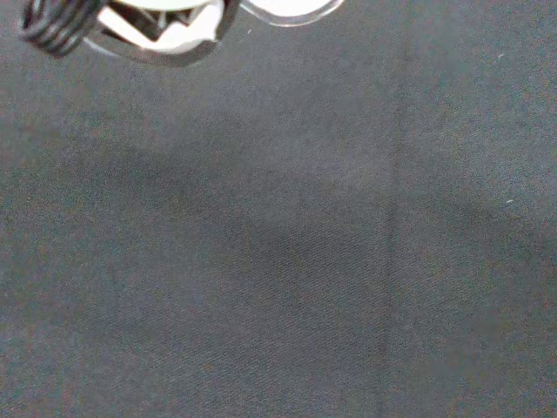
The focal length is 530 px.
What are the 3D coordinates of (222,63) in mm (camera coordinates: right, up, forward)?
(-23, 59, 214)

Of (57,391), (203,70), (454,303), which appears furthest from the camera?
(203,70)

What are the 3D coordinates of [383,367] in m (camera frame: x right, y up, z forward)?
(0.033, -0.051, 0.172)

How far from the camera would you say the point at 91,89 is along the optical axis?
0.659 feet

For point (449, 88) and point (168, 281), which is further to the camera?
point (449, 88)

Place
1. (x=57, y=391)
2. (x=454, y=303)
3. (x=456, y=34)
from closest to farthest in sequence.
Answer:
(x=57, y=391)
(x=454, y=303)
(x=456, y=34)

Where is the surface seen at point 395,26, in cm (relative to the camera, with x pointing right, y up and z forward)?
(5.0, 8.0, 23.3)

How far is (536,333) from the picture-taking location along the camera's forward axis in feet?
0.603

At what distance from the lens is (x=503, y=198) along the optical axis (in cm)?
20.4

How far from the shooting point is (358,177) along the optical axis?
0.655 feet

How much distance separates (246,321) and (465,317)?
0.245 ft

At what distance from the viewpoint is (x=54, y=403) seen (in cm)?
15.6

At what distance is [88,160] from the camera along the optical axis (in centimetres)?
18.9

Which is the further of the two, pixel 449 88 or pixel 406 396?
pixel 449 88

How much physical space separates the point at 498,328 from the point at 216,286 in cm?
9.7

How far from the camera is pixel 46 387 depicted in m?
0.157

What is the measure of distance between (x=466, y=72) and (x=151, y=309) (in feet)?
0.528

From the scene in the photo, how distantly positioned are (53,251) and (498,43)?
0.657ft

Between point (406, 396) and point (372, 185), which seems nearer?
point (406, 396)

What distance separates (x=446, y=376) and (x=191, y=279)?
0.089 meters

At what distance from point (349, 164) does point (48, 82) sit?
0.117 metres

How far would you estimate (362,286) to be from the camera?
0.182 m

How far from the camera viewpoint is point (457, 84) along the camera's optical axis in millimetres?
225
